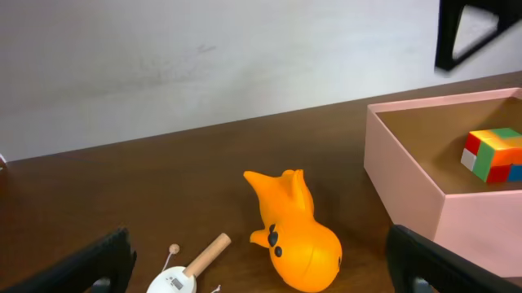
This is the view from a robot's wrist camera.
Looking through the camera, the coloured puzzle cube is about 30.5 cm away.
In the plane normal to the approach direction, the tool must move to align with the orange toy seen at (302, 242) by 3.4 cm to the right and 9.8 cm down.
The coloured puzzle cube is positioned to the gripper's right.
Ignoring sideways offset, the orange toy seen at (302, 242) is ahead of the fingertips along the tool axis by 9.4 cm.
